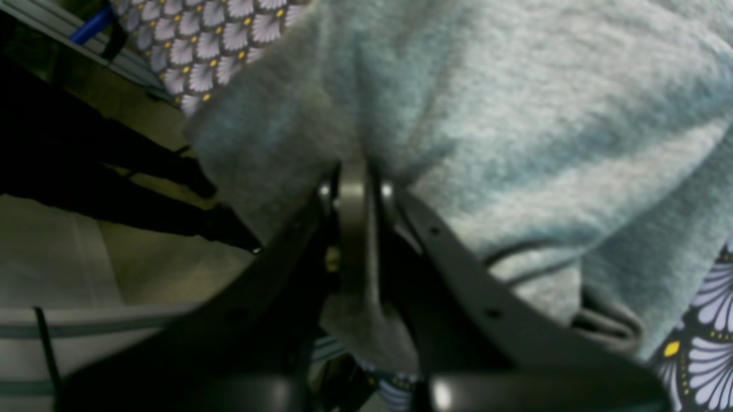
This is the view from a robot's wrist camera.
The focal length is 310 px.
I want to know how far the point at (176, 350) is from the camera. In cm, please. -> ~4.9cm.
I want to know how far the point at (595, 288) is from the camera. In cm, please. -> ~10.8cm.
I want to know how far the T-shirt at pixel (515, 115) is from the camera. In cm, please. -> ~10.8cm.
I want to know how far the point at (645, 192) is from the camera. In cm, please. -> ~9.5cm.
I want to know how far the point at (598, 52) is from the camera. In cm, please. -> ~10.2cm.
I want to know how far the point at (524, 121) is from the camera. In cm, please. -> ~10.7cm.
